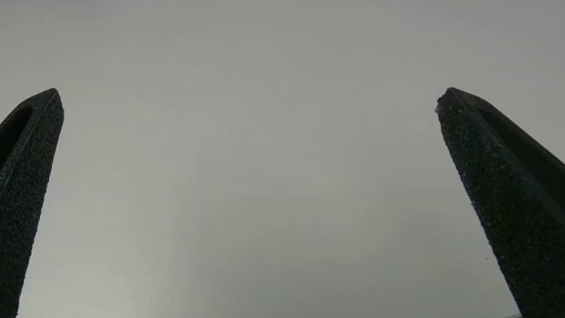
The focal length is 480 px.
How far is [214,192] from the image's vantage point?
0.868 ft

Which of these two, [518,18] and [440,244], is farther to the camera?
[518,18]

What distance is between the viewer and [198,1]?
41.1 cm

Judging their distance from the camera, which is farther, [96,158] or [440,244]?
[96,158]

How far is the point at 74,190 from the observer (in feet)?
0.865

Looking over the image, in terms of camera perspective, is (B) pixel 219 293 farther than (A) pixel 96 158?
No

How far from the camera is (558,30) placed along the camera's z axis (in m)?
0.373

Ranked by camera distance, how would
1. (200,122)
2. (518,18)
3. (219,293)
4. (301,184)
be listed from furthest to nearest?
(518,18)
(200,122)
(301,184)
(219,293)

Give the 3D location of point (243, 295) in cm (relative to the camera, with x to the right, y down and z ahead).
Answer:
(-1.8, 6.2, 22.4)

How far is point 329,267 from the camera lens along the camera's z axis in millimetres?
236

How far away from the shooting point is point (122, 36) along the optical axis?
0.372 m

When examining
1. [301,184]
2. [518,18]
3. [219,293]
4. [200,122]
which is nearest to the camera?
[219,293]

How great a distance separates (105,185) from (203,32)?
16.3 cm

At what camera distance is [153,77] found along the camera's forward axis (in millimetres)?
336

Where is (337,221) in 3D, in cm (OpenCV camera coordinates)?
(2.7, 3.1, 25.3)

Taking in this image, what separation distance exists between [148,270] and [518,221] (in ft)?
0.586

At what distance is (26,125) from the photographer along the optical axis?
97mm

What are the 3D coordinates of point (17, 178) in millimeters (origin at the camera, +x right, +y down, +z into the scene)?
(-52, 4, 88)

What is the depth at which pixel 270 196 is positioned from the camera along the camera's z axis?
10.39 inches

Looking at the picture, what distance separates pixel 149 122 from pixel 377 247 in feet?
0.521

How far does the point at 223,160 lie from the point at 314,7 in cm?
18.4

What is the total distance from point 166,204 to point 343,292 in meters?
0.101

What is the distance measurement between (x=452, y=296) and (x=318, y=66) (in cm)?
17.7
